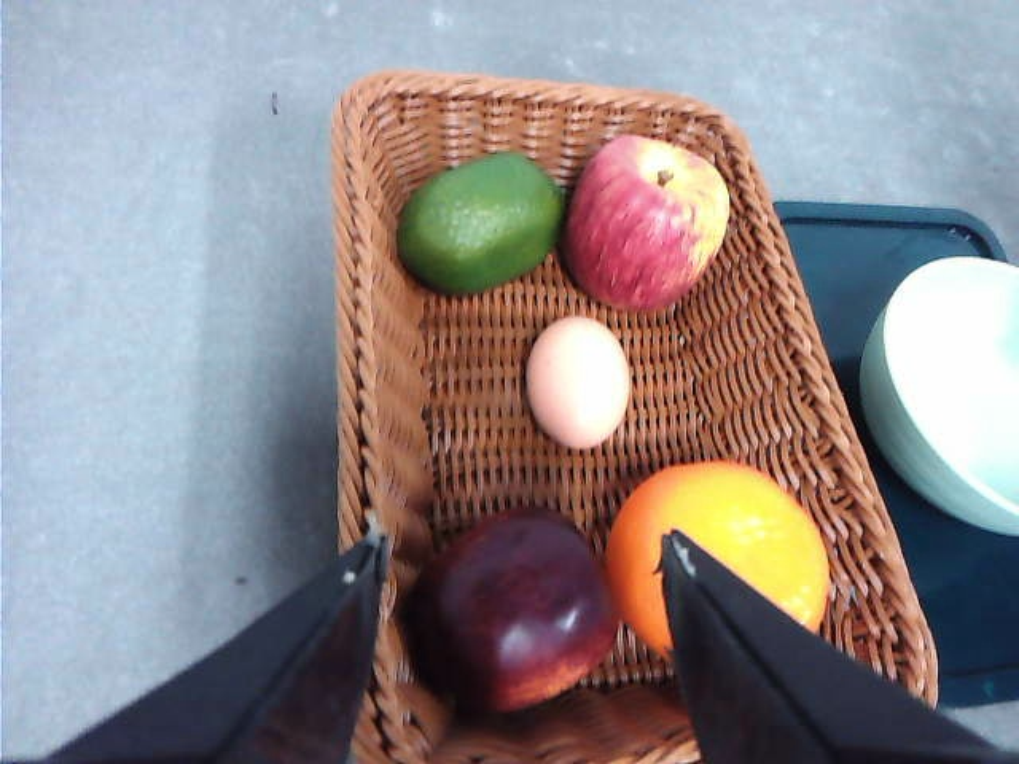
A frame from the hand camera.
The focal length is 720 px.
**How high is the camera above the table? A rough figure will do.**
Approximately 0.29m

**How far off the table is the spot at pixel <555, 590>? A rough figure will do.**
Approximately 0.07m

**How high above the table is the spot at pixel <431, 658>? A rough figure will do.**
Approximately 0.05m

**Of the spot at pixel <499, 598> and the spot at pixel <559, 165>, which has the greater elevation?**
The spot at pixel <499, 598>

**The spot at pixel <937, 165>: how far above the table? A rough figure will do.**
Approximately 0.00m

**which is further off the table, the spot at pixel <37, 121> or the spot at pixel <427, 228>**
The spot at pixel <427, 228>

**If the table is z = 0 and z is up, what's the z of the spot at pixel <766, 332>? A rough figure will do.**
Approximately 0.05m

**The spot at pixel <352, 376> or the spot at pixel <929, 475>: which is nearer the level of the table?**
The spot at pixel <929, 475>

